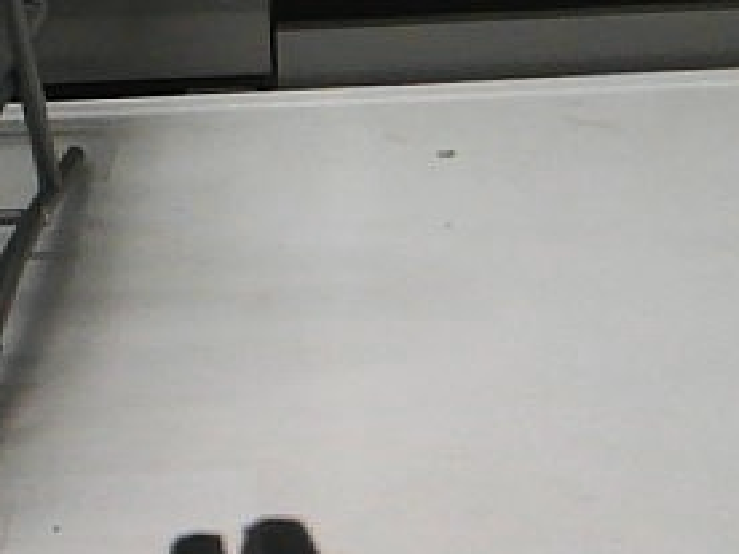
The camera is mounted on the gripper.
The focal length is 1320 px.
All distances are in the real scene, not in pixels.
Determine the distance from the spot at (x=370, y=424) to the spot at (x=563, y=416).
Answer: ~6.2 cm
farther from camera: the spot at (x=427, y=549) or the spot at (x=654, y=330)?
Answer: The spot at (x=654, y=330)
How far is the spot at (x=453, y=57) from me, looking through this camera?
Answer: ~68.0 cm
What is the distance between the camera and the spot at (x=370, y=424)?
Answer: ~43.3 cm
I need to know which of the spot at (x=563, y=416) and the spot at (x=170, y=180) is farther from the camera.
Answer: The spot at (x=170, y=180)
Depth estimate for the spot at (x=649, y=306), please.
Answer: ~49.4 cm
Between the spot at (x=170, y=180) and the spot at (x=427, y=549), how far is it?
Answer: ~26.7 cm
